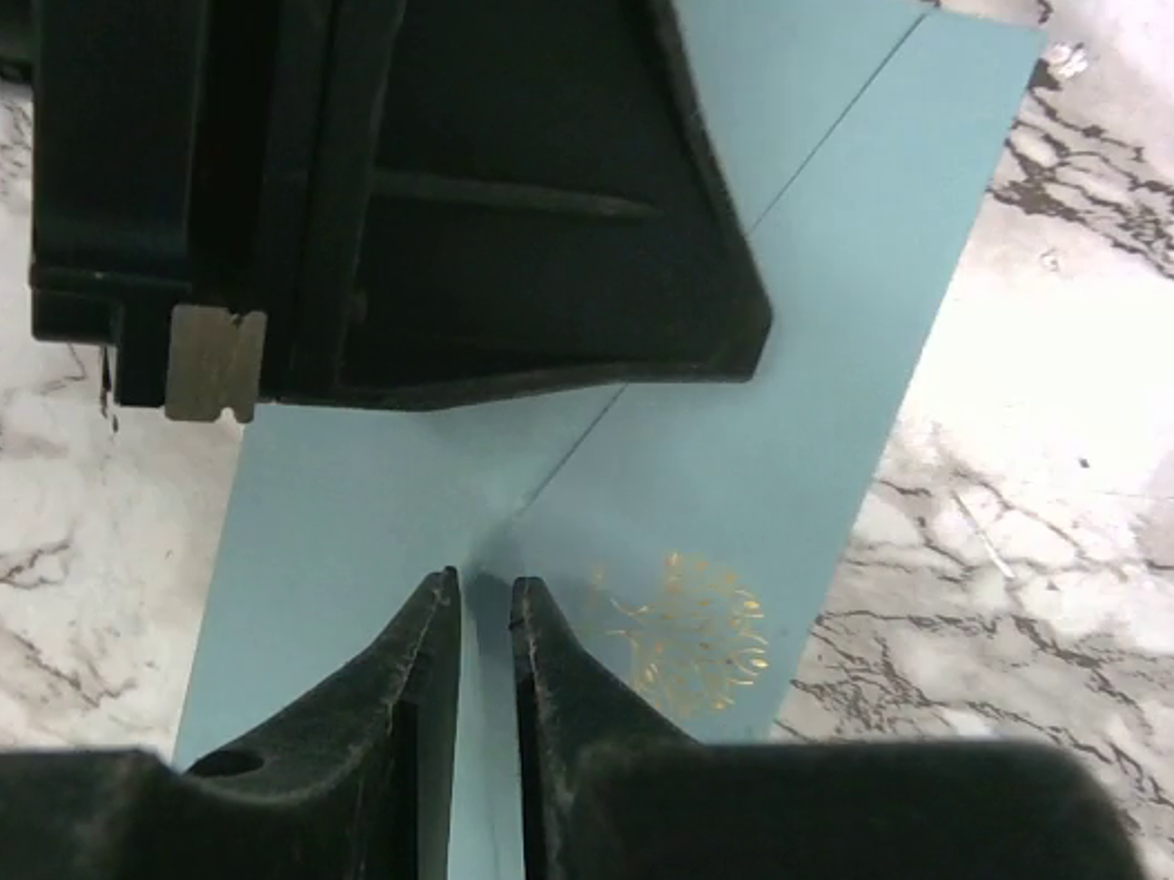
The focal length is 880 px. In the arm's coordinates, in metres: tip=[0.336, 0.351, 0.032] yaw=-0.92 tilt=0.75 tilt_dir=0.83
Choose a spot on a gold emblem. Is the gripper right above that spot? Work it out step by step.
Gold emblem: pixel (698, 644)
Where the gripper would land: (500, 578)
Gap right in the image ≈ 0.036 m
Gap up in the image ≈ -0.012 m
Image right, in the arm's axes = (cos(yaw), sin(yaw)) = (cos(-0.92), sin(-0.92)) = (0.606, -0.796)
Image up, in the arm's axes = (-sin(yaw), cos(yaw)) = (0.796, 0.606)
Move = gap right × image right + gap up × image up = 0.036 × (0.606, -0.796) + (-0.012) × (0.796, 0.606) = (0.012, -0.036) m
Target = tip + move = (0.336, 0.351) + (0.012, -0.036) = (0.348, 0.315) m
Distance to move = √(0.012² + (-0.036)²) = 0.038 m
Lined up (within 0.02 m)? 0.038 ≥ 0.02, so no
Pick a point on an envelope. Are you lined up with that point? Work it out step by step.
Envelope: pixel (682, 515)
Where the gripper would land: (500, 578)
Gap right in the image ≈ 0.033 m
Gap up in the image ≈ 0.012 m
Image right, in the arm's axes = (cos(yaw), sin(yaw)) = (cos(-0.92), sin(-0.92)) = (0.606, -0.796)
Image up, in the arm's axes = (-sin(yaw), cos(yaw)) = (0.796, 0.606)
Move = gap right × image right + gap up × image up = 0.033 × (0.606, -0.796) + 0.012 × (0.796, 0.606) = (0.030, -0.019) m
Target = tip + move = (0.336, 0.351) + (0.030, -0.019) = (0.366, 0.332) m
Distance to move = √(0.030² + (-0.019)²) = 0.036 m
Lined up (within 0.02 m)? 0.036 ≥ 0.02, so no
